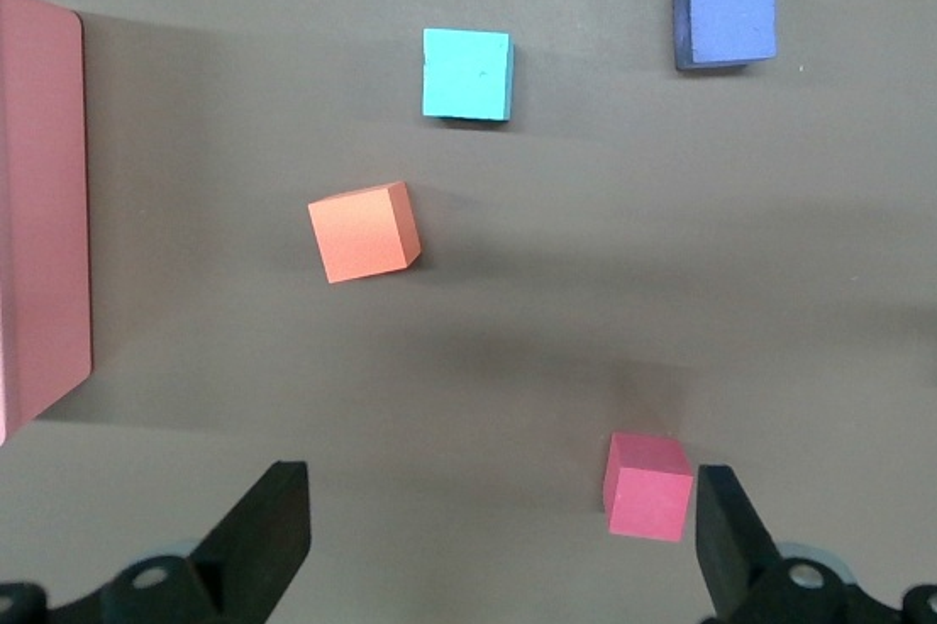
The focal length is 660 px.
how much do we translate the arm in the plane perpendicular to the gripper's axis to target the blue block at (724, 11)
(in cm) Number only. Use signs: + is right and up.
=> (13.0, 18.7)
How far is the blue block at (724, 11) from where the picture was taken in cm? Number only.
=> 44.7
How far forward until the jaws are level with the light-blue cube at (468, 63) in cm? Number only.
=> 30.2
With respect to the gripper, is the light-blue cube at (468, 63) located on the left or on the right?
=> left
